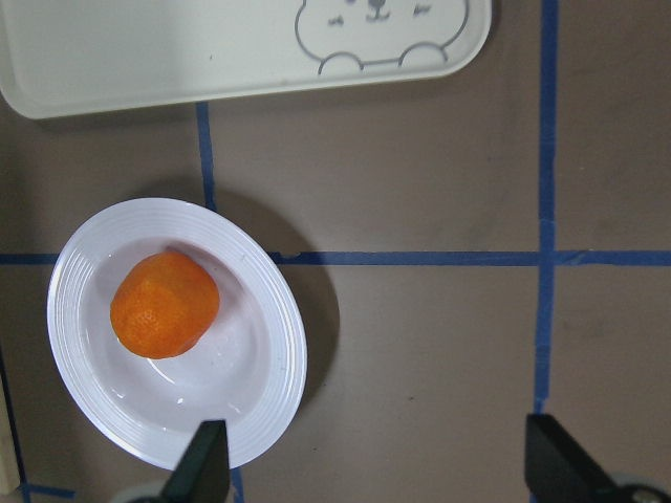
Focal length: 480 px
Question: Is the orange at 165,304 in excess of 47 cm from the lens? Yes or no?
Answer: no

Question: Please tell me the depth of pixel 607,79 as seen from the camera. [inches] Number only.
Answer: 11.7

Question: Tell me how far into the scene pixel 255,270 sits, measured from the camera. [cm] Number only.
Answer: 34.5

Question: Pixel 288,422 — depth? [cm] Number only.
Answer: 36.5

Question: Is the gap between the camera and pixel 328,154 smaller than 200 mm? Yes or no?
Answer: no

